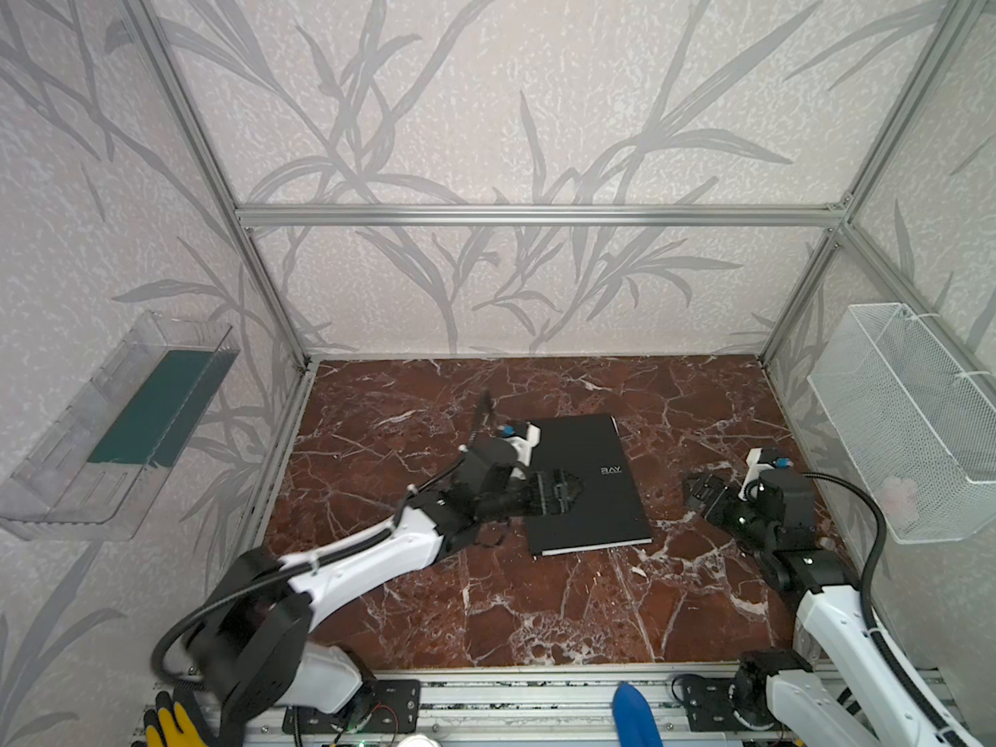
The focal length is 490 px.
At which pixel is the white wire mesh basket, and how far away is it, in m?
(948, 479), 0.620 m
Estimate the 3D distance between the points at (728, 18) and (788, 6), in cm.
8.7
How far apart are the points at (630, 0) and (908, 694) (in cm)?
93.3
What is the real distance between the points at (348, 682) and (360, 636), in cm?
21.1
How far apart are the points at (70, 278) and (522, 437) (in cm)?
63.3
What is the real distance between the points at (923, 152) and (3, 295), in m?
1.316
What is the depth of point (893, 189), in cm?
87.7
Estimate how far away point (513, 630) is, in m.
0.830
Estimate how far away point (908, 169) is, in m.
0.840
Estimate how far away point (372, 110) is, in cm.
83.8
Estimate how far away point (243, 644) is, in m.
0.440
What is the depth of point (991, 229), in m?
0.701
